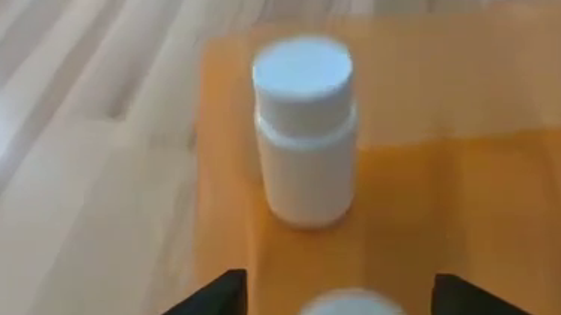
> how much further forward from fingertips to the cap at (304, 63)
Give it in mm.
84 millimeters
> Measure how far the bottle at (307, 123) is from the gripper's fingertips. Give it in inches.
3.1 inches
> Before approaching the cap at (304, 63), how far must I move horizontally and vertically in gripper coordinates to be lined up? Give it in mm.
10 millimeters to the left and 47 millimeters up
